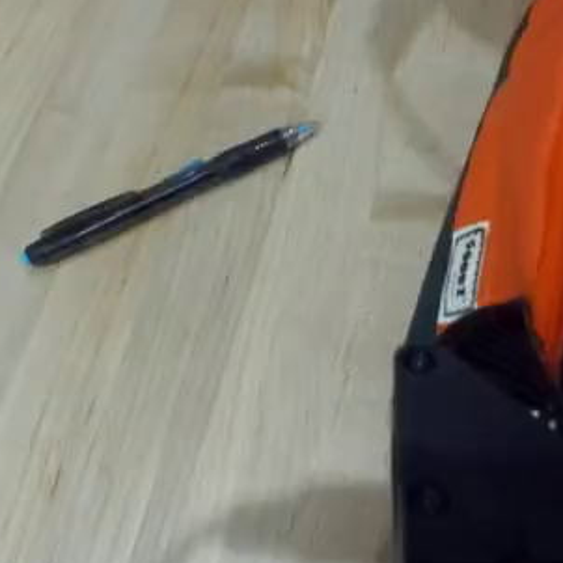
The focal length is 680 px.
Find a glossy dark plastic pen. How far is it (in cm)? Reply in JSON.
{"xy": [129, 209], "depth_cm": 31.1}
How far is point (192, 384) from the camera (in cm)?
28.1
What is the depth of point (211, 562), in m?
0.252
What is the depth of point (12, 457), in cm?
27.5
